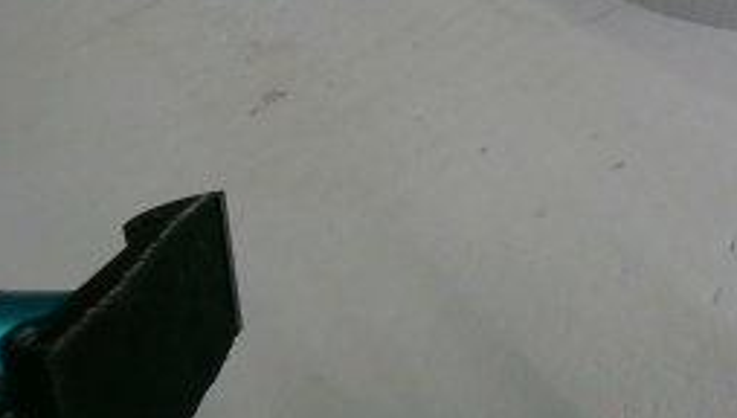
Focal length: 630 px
pixel (625,97) distance from lens:
21.1 centimetres
pixel (427,187) range from camera:
19.8 centimetres
distance from camera to pixel (288,268):
18.6 centimetres
camera range to pixel (427,123):
21.6 centimetres
distance from camera to pixel (285,390):
16.2 centimetres
